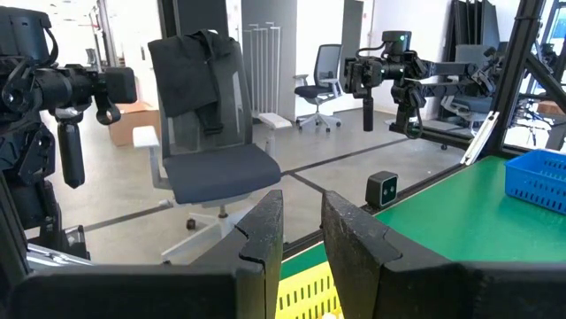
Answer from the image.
Please compare pixel (457, 215) and pixel (117, 35) and say which is nearer to the camera.
=> Pixel (457, 215) is nearer the lens.
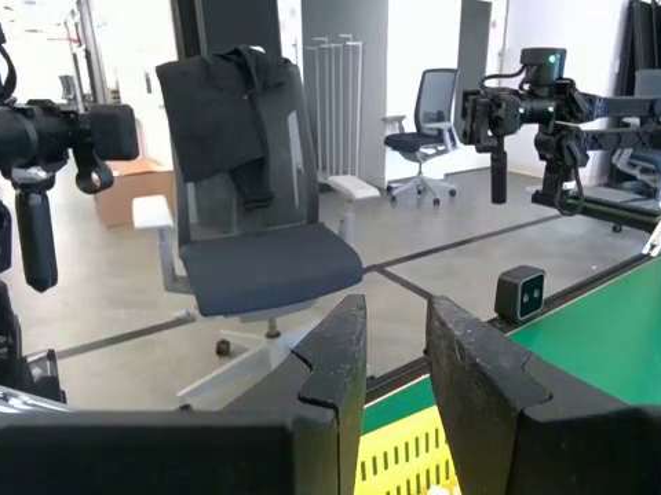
Please compare pixel (605, 69) and pixel (277, 300) and say which is nearer to the camera.
=> Pixel (277, 300) is nearer the lens.
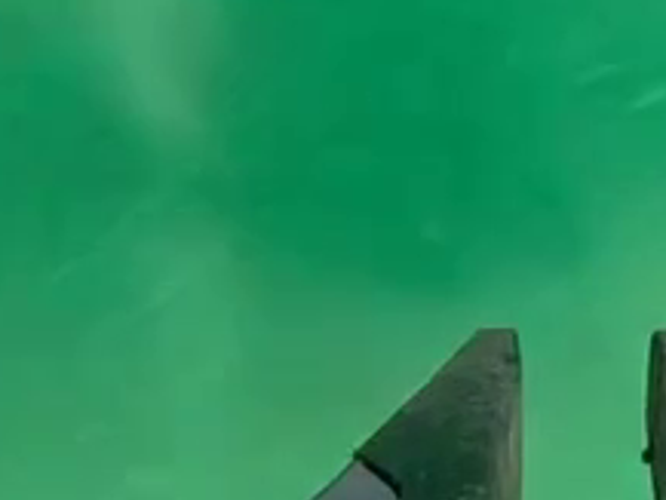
Please compare pixel (425, 498) and pixel (207, 182) and say which is nearer to the camera.
=> Pixel (425, 498) is nearer the lens.
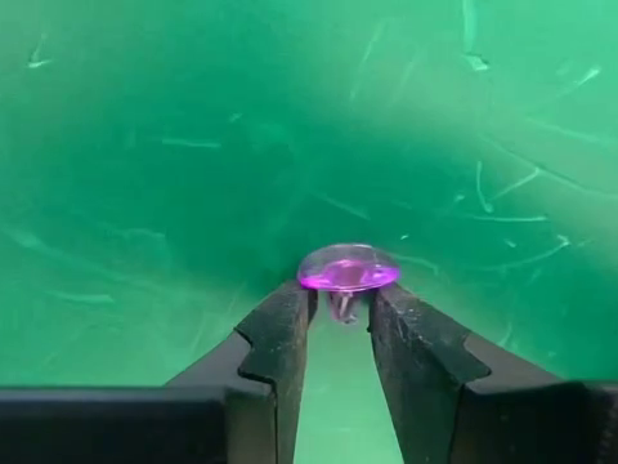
Please compare pixel (196, 258) and pixel (433, 398) and say which is nearer to the camera.
=> Pixel (433, 398) is nearer the lens.
